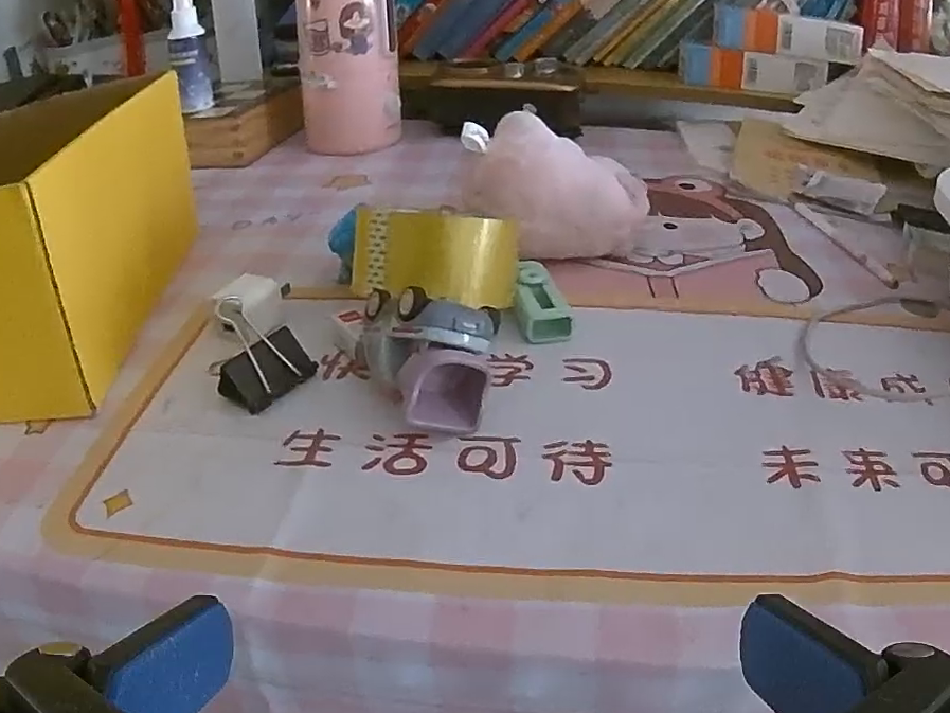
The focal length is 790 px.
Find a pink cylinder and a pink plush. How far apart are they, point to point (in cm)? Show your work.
Pink cylinder: at (350, 66), depth ≈ 59.2 cm
Pink plush: at (573, 205), depth ≈ 42.0 cm
Offset across the image ≈ 22.9 cm
Depth offset = 59.2 - 42.0 = 17.2 cm
Total distance = sqrt(offset across the image^2 + depth offset^2) = sqrt(22.9^2 + 17.2^2) = 28.6 cm
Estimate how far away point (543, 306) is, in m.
0.395
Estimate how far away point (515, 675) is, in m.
0.242
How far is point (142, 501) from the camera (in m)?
0.293
